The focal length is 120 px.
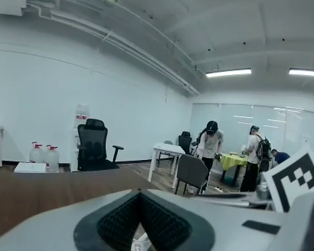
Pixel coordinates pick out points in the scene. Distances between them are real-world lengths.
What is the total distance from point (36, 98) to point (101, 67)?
1580 mm

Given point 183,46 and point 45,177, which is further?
point 183,46

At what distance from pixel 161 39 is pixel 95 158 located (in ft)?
11.475

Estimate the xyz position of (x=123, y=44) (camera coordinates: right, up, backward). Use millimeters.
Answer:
(-692, 1858, -2244)

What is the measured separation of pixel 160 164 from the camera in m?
3.700

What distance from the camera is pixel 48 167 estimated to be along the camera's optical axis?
56.18 inches

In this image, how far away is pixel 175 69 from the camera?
394.8 centimetres

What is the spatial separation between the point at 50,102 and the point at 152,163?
95.18 inches

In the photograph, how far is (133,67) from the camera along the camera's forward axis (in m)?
3.022

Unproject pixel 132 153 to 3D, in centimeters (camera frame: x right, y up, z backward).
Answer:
(-70.8, -81.0, -321.3)

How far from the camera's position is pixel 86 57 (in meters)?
2.124

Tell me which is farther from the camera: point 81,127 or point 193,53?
point 193,53

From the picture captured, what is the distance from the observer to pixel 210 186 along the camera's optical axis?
250.1 centimetres

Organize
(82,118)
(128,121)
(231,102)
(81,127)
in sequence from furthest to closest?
(231,102) → (128,121) → (82,118) → (81,127)

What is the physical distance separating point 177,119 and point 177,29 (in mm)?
3089

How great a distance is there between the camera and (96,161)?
1.657m

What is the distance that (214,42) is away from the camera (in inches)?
116.22

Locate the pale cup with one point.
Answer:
(139, 246)
